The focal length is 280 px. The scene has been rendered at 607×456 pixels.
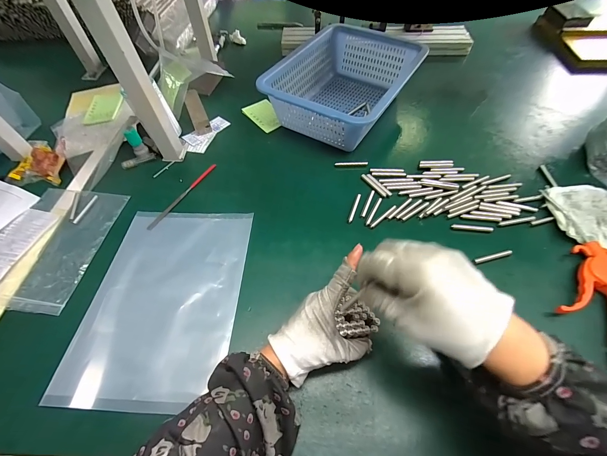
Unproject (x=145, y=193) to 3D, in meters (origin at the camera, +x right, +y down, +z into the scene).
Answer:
(-0.273, -0.059, 0.480)

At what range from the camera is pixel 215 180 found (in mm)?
501

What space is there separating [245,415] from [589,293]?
0.426 m

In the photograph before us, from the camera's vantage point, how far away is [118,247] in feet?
1.388

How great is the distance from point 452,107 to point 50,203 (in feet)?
2.612

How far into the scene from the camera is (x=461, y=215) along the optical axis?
1.430 ft

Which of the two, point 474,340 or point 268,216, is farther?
point 268,216

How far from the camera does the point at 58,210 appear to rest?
1.528 feet

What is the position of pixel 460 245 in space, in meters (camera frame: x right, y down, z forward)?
(0.229, 0.026, 0.406)

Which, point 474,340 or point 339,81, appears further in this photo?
point 339,81

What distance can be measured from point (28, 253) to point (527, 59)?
1.138 metres

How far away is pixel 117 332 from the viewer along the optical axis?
13.76 inches

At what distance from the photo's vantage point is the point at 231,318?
35.6 cm

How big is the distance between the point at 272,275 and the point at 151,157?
0.346 m

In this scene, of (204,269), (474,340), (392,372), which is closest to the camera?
(474,340)

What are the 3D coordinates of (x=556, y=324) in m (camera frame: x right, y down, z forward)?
(0.313, 0.119, 0.345)

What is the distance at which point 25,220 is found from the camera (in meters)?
0.452

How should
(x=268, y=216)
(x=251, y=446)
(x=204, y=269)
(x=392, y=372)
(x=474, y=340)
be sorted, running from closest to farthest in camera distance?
1. (x=474, y=340)
2. (x=251, y=446)
3. (x=392, y=372)
4. (x=204, y=269)
5. (x=268, y=216)

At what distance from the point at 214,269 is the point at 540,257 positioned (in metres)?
0.469

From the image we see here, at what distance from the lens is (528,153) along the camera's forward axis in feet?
1.702

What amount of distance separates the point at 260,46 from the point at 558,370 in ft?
2.987

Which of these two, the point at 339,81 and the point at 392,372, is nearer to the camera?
the point at 392,372

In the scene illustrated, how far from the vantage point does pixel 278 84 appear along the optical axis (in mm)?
538
